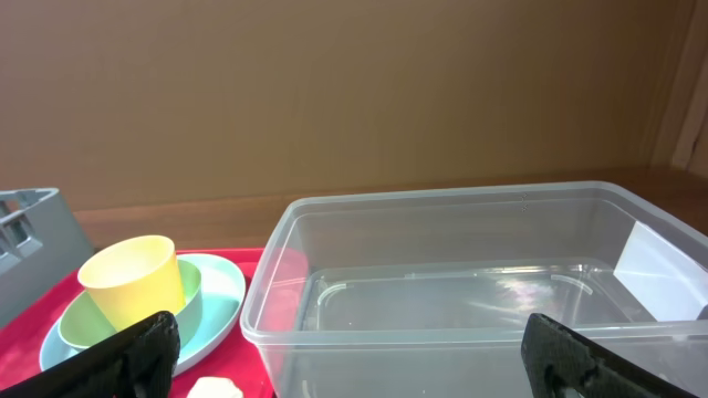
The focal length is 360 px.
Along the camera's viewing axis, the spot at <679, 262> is 25.9 cm out.
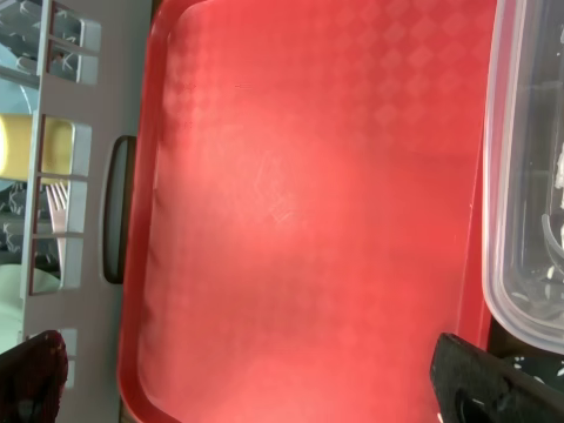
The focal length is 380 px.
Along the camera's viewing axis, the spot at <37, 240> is 31.7 cm out.
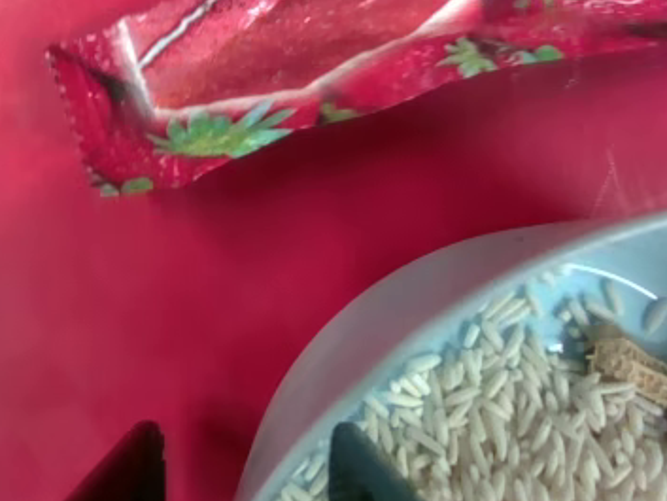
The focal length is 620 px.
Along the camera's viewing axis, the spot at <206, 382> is 10.6 cm out.
